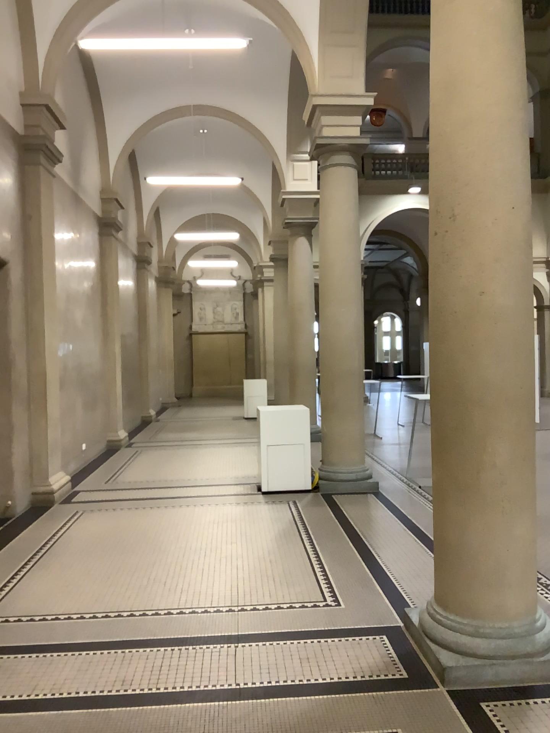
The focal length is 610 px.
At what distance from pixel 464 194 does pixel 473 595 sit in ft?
6.83

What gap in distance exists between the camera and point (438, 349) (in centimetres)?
330

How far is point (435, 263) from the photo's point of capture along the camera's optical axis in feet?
10.8

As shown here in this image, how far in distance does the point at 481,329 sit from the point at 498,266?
33 centimetres

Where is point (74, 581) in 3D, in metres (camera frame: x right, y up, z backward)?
(-1.47, -1.65, -4.54)

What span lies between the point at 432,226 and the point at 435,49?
94 centimetres

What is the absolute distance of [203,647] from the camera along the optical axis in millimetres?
3482

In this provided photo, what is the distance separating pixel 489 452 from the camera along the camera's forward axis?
3148mm

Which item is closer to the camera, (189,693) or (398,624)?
(189,693)

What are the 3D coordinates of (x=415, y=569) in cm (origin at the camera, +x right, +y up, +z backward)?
(103, -154, -448)

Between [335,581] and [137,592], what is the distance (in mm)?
1392

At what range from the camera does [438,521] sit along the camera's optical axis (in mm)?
3289

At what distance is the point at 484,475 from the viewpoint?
3160 millimetres

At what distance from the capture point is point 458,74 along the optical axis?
3160 millimetres

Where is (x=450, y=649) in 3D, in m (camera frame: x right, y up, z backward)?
(0.90, -1.48, -3.12)

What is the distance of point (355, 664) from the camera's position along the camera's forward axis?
10.6 feet

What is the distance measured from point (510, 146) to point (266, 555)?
344 cm

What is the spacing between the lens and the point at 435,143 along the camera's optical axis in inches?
129

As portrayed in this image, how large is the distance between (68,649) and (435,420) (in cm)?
244
